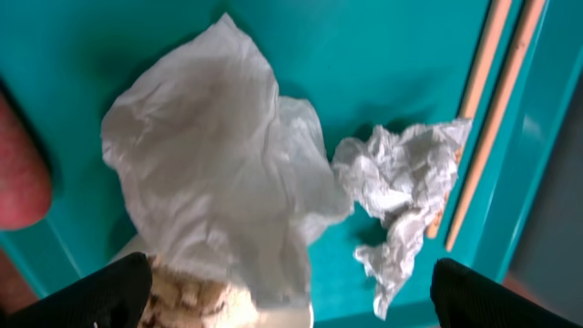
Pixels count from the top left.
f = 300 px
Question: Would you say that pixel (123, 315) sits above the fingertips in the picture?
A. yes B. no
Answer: B.

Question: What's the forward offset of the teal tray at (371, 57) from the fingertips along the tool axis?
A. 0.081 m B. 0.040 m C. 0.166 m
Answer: A.

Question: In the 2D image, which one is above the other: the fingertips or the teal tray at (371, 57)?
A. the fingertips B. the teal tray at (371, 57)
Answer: B.

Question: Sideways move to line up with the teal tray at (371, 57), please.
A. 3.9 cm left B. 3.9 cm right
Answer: B.

